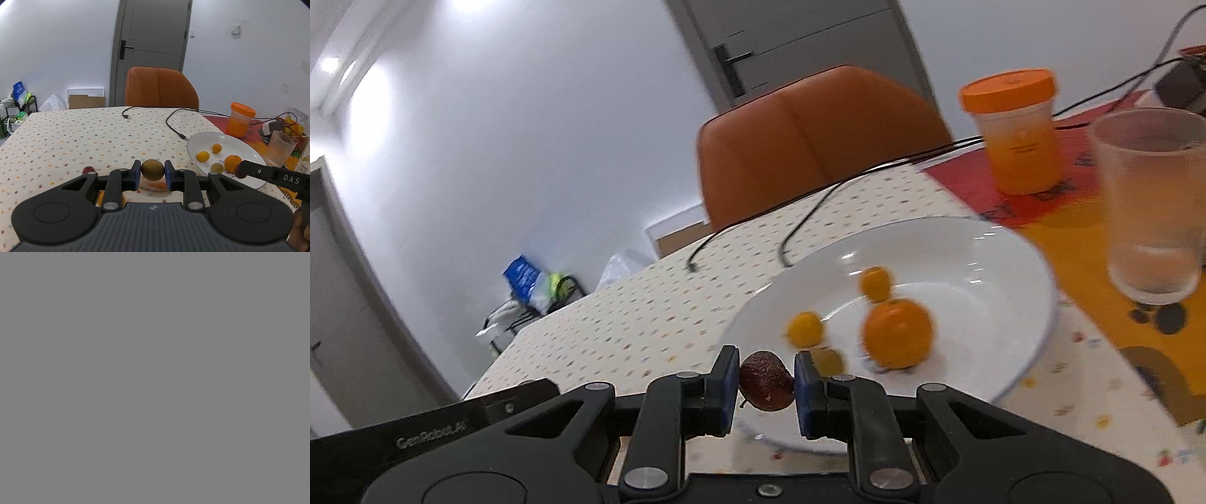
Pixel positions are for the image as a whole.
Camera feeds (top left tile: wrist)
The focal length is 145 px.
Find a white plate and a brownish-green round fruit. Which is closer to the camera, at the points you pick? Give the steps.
White plate: pixel (203, 141), depth ≈ 34.6 cm
Brownish-green round fruit: pixel (152, 170), depth ≈ 12.9 cm
Comparison: 12.9 < 34.6
Closer to the camera: brownish-green round fruit
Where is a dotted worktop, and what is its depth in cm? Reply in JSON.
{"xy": [77, 139], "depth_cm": 32.1}
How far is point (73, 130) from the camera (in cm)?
35.6
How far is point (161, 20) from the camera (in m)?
1.337
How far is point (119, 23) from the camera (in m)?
1.238
